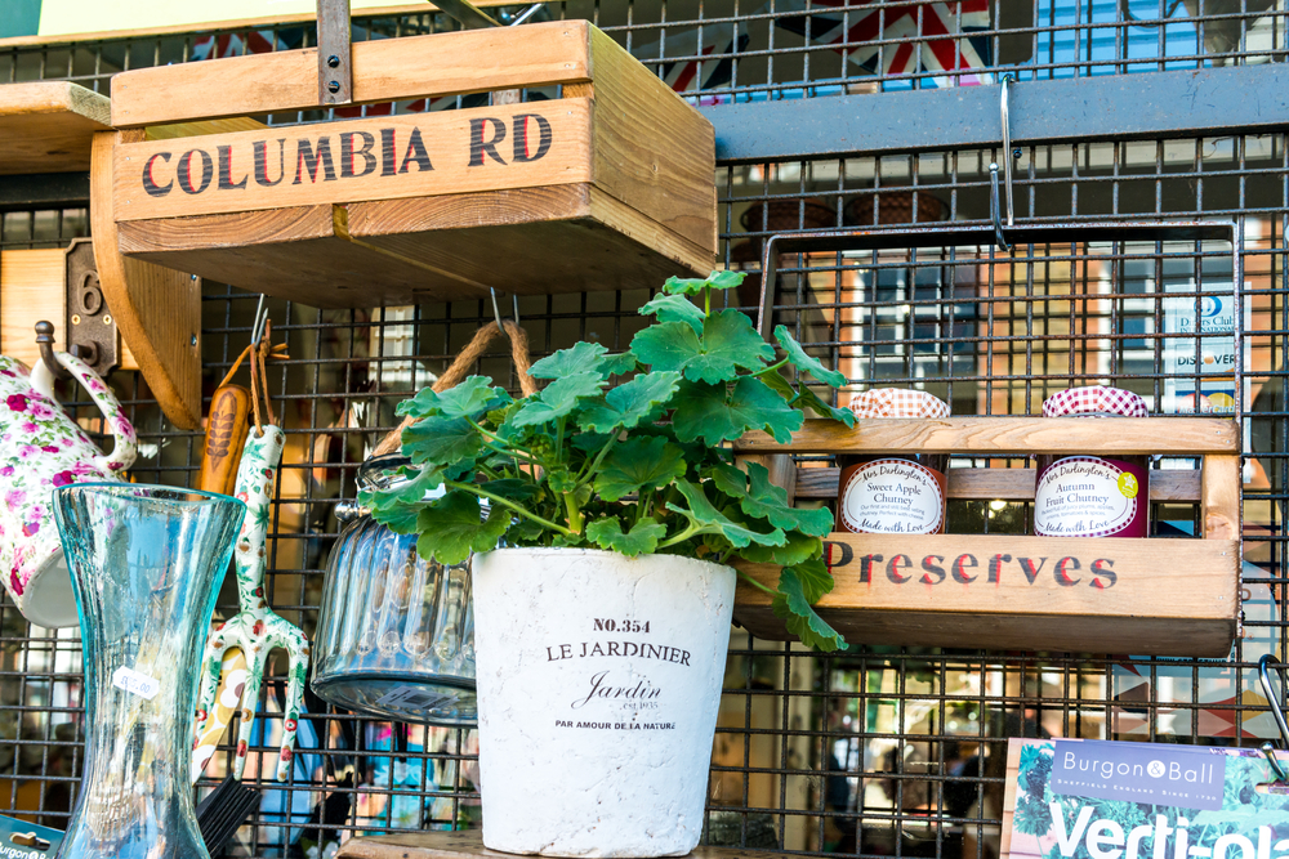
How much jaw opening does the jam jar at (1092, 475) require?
0.07 metres

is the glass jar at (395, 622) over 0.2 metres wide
No

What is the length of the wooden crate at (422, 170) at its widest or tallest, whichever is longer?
0.40 metres

